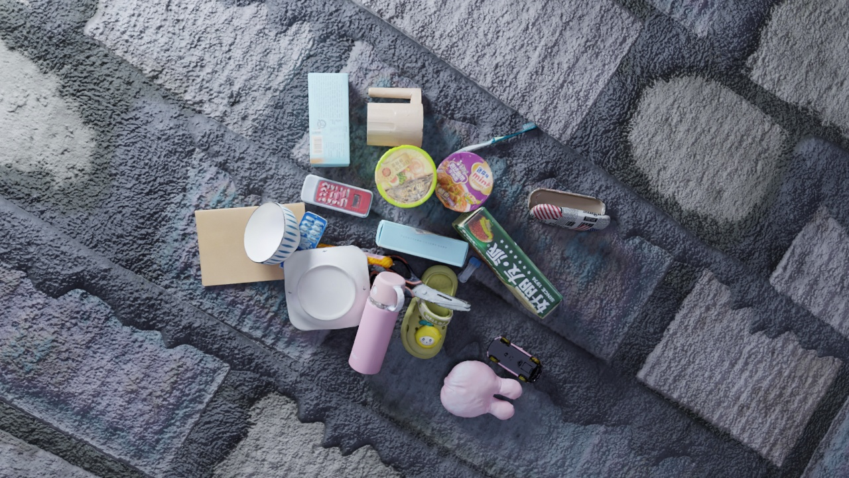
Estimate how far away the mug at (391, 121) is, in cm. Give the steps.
Endpoints: (393, 87), (393, 146)
True size: about 11.3 cm
Size in the image = 146 - 87 = 59 px
Focal length: about 610 px
Distance from the camera = focal length * true size / size in the image = 610 * 11.3 / 59 = 116.8 cm
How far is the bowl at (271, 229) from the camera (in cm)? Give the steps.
Endpoints: (271, 202), (271, 264)
True size: about 11.7 cm
Size in the image = 264 - 202 = 62 px
Distance from the camera = focal length * true size / size in the image = 610 * 11.7 / 62 = 115.1 cm
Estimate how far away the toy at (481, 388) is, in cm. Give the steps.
Endpoints: (440, 391), (522, 391)
True size: about 16.6 cm
Size in the image = 522 - 440 = 82 px
Distance from the camera = focal length * true size / size in the image = 610 * 16.6 / 82 = 123.5 cm
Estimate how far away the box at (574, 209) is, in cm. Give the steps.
Endpoints: (528, 203), (610, 218)
True size: about 16.5 cm
Size in the image = sqrt((610 - 528)^2 + (218 - 203)^2) = 83 px
Distance from the camera = focal length * true size / size in the image = 610 * 16.5 / 83 = 121.3 cm
